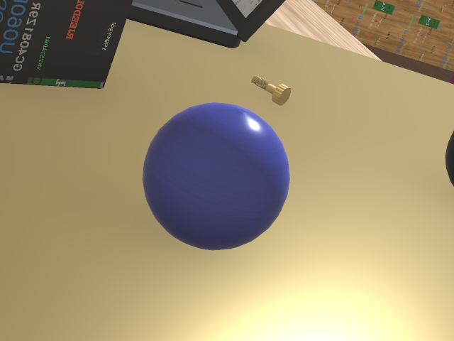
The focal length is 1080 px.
- Which has the lower depth value, the ball located at column 216, row 176 or the bolt located at column 277, row 93?
= ball
- If I drew a straight line from the spot at column 223, row 196 to the ball located at column 216, row 176, how long would it be (cm)?
= 0.8
- Find the distance between the spot at column 272, row 133 and the camera. [cm]
= 40.7
- Need depth of the spot at column 167, row 174 from the camera. [cm]
= 39.4
- How much is the distance from the spot at column 167, row 174 to the bolt located at column 277, row 93 (cm)?
= 24.1
- What depth does the camera see the spot at column 154, row 82 at (cm)?
= 58.7
